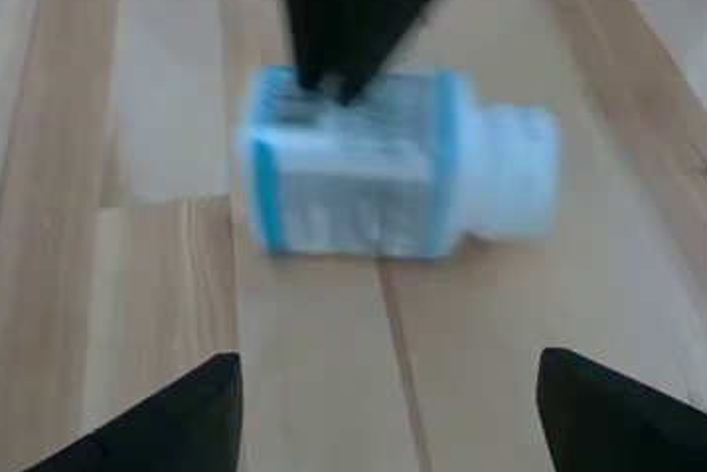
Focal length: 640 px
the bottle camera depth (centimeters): 17.1
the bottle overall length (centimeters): 8.6
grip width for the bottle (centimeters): 5.3
